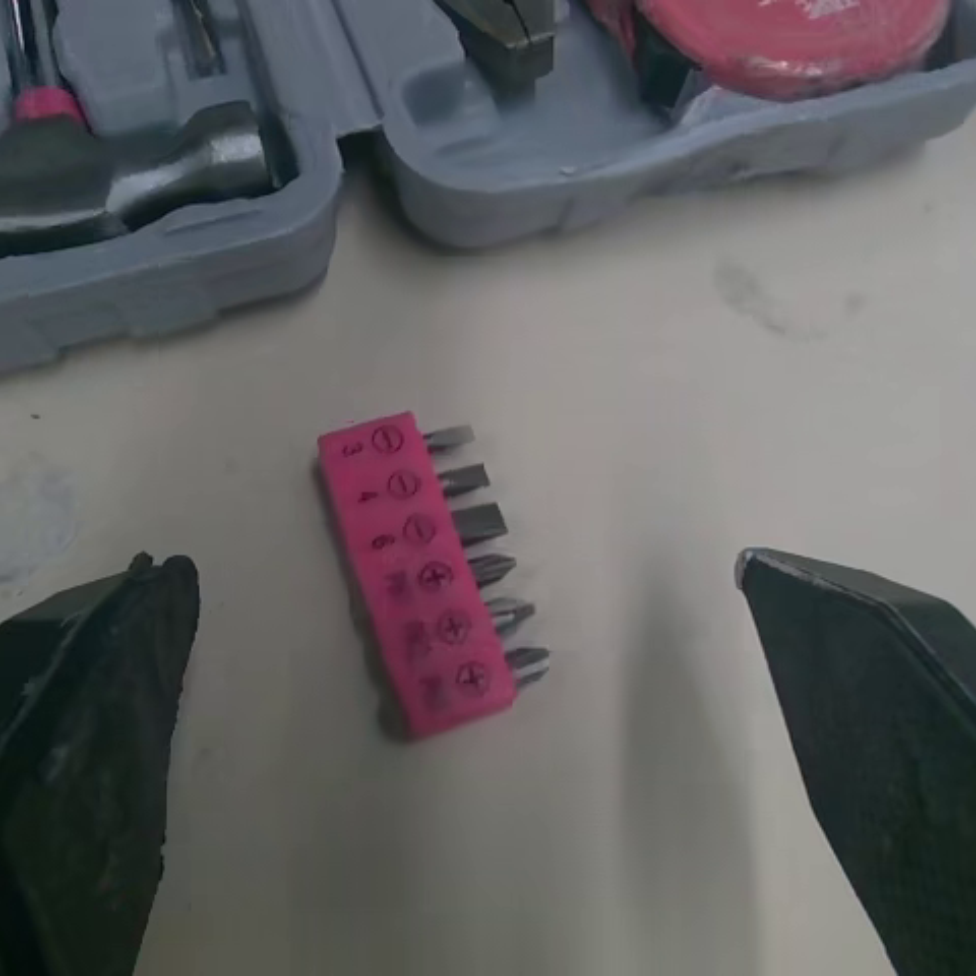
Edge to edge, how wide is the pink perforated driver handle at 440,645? Roughly 1.5 centimeters.
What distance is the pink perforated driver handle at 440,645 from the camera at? Around 10.7 centimeters.
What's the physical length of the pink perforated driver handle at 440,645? close to 4.5 centimeters
